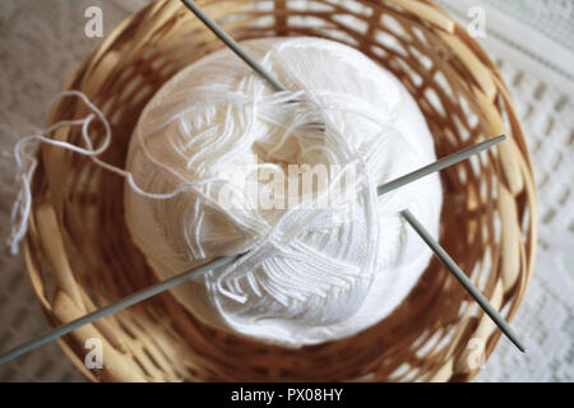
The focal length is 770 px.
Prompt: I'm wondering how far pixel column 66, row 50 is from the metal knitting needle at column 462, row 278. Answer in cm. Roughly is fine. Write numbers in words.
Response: twenty-one centimetres

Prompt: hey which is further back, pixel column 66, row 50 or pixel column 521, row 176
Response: pixel column 66, row 50

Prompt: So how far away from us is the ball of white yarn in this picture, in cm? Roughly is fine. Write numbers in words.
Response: twenty-six centimetres

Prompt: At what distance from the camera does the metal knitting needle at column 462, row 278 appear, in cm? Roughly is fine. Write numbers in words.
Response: twenty-five centimetres

